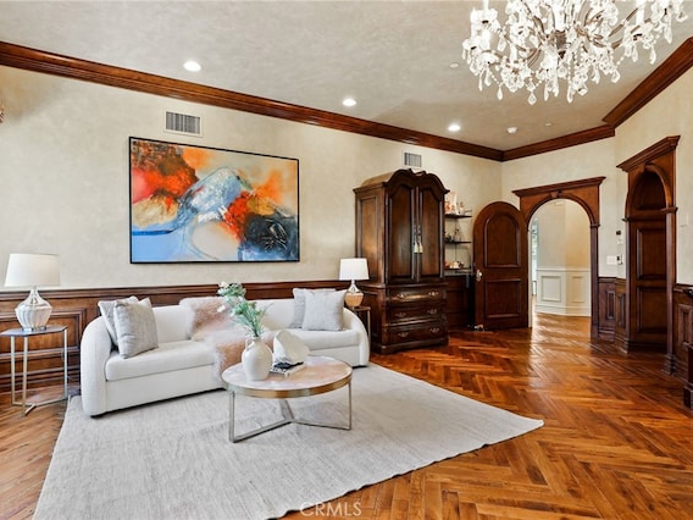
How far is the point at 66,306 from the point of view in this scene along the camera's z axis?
3.92 metres

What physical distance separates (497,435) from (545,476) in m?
0.52

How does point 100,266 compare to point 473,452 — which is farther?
point 100,266

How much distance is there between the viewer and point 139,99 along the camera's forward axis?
431 cm

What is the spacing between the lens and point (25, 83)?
376 centimetres

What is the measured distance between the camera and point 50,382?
386 cm

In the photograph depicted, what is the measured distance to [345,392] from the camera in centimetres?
369

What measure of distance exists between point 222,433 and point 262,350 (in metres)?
0.67

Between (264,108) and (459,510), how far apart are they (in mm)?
4618

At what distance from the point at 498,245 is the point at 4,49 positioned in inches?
271

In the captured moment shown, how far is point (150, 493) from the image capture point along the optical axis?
2079 millimetres

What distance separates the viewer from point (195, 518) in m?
1.89

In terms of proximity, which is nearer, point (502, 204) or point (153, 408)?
point (153, 408)

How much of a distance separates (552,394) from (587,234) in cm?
623

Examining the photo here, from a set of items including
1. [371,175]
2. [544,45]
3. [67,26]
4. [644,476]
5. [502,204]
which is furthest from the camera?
[502,204]

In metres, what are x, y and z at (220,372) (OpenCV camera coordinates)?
(-1.10, 0.98, 3.53)

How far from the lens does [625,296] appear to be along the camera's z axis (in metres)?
5.58

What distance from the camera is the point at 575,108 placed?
17.7 ft

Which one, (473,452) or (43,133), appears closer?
(473,452)

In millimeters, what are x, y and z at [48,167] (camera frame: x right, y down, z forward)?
(-2881, -889, 3851)

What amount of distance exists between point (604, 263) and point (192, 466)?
6.28m

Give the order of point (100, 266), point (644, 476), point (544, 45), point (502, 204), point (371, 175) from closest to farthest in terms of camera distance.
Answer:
point (644, 476)
point (544, 45)
point (100, 266)
point (371, 175)
point (502, 204)

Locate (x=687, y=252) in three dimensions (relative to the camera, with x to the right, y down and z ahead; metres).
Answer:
(3.37, -0.08, 4.15)
